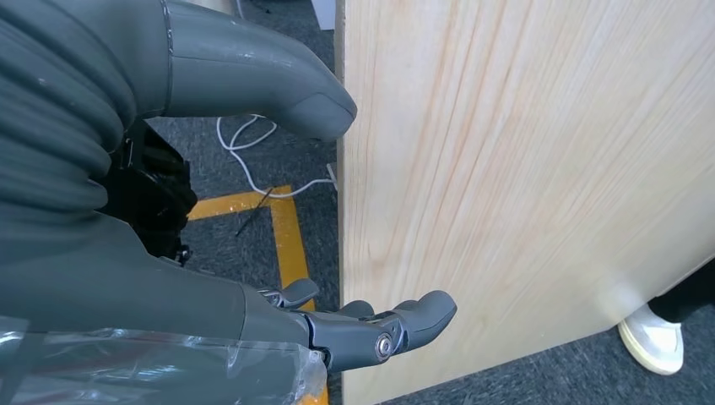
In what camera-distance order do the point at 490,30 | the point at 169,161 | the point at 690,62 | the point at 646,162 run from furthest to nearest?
the point at 169,161, the point at 646,162, the point at 690,62, the point at 490,30

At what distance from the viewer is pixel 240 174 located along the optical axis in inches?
38.65

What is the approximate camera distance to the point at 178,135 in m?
1.078

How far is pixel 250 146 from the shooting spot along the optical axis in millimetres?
1055

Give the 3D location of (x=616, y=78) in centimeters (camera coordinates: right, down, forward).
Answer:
(14.3, -6.9, 20.1)

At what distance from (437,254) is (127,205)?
12.87 inches

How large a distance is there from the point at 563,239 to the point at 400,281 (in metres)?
0.164

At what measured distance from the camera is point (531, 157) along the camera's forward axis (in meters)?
0.232

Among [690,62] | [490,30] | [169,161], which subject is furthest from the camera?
[169,161]

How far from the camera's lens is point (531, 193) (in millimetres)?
264

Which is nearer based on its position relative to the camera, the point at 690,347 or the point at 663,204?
the point at 663,204

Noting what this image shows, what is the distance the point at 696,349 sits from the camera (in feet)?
2.338

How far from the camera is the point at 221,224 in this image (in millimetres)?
877

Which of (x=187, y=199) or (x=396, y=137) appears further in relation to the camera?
(x=187, y=199)

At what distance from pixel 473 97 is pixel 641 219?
294 millimetres

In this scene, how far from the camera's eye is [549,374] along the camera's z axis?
2.205ft

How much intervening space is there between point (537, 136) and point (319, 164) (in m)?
0.828

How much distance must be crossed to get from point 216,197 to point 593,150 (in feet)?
2.823

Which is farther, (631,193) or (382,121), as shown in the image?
(631,193)

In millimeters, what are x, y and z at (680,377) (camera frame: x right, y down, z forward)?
(610, 330, 678)

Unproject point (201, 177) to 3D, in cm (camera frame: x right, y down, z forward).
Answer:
(-41.9, -6.5, 97.2)

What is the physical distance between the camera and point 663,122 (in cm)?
24.5

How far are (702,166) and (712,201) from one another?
0.334 feet
